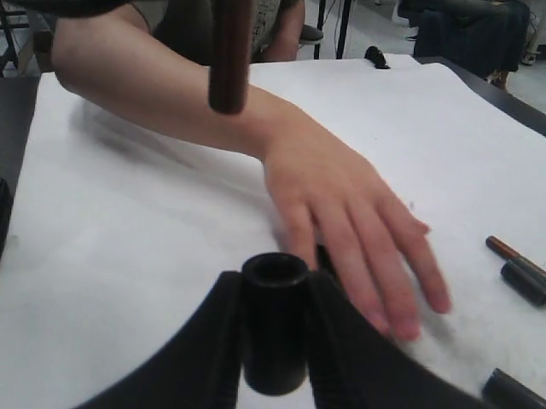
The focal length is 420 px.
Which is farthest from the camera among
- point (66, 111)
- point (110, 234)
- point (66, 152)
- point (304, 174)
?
point (66, 111)

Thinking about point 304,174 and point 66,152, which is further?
point 66,152

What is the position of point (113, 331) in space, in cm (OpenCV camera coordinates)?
(-10.3, 9.3, 27.1)

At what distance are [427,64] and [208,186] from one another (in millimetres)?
506

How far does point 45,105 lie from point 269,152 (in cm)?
33.7

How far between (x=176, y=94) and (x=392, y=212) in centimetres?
20.3

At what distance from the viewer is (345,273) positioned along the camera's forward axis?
0.912 feet

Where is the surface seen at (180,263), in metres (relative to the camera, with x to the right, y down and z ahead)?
(-0.071, 0.059, 0.321)

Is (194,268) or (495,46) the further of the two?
(495,46)

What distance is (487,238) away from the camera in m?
0.36

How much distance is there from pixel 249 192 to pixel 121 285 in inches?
5.74

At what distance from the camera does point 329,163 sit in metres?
0.32

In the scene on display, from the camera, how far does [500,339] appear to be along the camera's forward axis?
285mm

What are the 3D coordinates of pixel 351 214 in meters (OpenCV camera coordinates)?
(0.055, 0.020, 0.294)

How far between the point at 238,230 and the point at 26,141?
262 millimetres

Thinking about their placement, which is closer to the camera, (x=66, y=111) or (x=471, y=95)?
(x=66, y=111)

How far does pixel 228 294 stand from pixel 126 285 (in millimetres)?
227

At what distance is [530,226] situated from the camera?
38.6cm

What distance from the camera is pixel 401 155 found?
472mm

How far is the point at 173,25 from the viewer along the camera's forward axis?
0.62m

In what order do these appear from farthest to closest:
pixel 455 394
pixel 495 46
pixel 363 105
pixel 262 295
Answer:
pixel 495 46 > pixel 363 105 > pixel 262 295 > pixel 455 394

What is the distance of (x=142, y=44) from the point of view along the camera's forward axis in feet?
1.22

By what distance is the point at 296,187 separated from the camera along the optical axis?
308 millimetres
